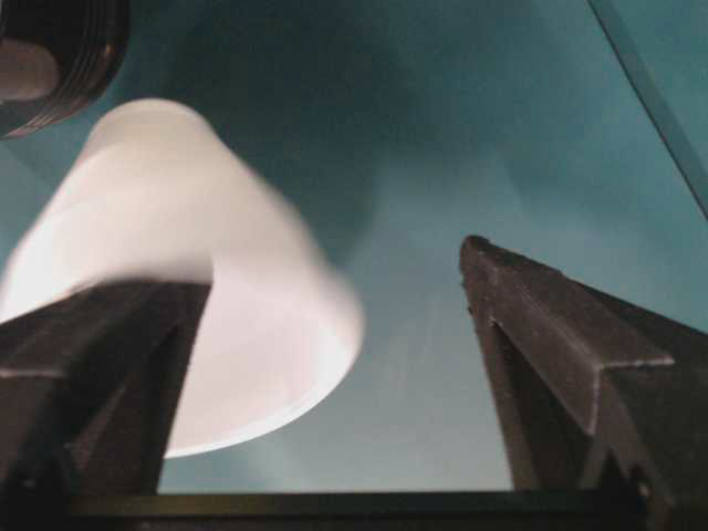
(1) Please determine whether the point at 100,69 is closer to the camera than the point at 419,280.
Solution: yes
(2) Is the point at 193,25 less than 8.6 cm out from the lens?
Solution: no
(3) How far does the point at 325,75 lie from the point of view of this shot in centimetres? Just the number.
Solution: 20.1
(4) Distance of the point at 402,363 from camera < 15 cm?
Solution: no
